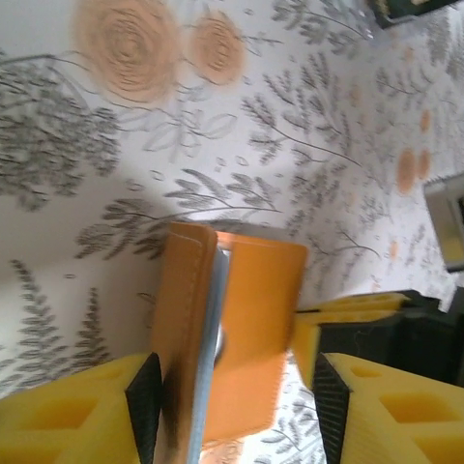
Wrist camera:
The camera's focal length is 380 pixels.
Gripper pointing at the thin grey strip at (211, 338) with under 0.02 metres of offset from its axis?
yes

